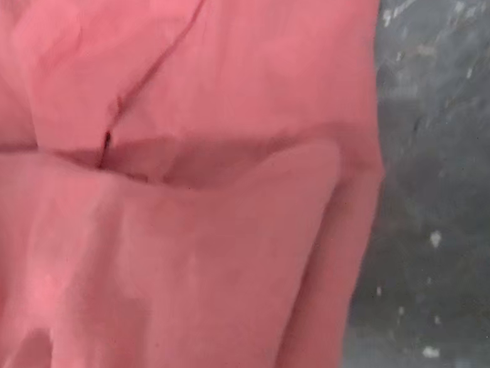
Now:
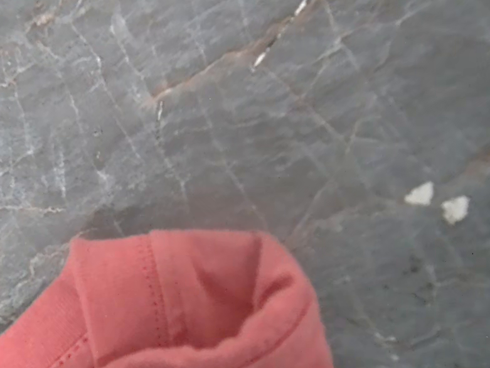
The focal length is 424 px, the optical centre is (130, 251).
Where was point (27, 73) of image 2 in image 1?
out of view
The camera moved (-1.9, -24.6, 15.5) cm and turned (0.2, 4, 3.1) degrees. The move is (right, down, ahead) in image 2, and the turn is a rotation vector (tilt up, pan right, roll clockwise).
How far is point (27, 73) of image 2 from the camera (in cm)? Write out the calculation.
In image 1: out of view, so can't triangulate
Depth by eye ≈ 12.9 cm
